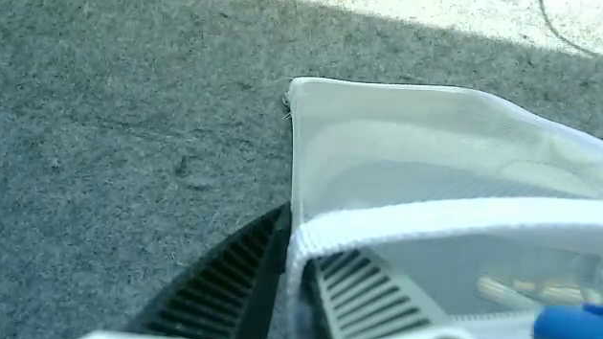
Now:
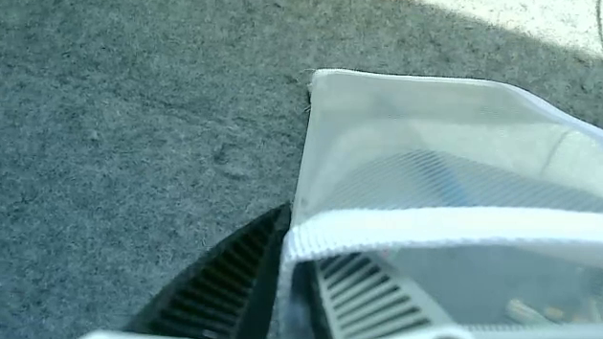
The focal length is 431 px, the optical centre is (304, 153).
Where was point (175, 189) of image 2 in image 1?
[140, 206]
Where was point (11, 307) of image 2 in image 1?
out of view
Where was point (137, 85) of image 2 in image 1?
[93, 109]
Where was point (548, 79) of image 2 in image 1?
[496, 58]
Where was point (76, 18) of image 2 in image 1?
[26, 49]
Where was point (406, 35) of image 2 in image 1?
[353, 31]
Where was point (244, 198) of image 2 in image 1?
[209, 208]
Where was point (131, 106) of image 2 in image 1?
[89, 130]
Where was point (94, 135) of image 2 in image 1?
[54, 162]
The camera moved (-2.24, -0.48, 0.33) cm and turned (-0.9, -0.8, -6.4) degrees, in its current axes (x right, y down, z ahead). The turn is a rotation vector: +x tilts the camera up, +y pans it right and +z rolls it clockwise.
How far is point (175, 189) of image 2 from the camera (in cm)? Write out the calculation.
Same point in image 1: (140, 206)
Lens distortion: small
With the camera's turn undone = (140, 206) rotated by (0.9, 0.8, 6.4) degrees = (143, 181)
Shift in x = 143 - 175 = -32 px
Pixels from centre = 143 - 304 = -161 px
Depth = (focal length * move right - pixels from centre * move ahead) / shift = (431 * (-2.24) - (-161) * 0.33) / (-32) = (-965.44 - (-53.13)) / (-32) = -912.31 / (-32) = 28.5 cm
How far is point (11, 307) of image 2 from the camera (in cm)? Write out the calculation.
Same point in image 1: out of view, so can't triangulate
Estimated depth: about 26.9 cm
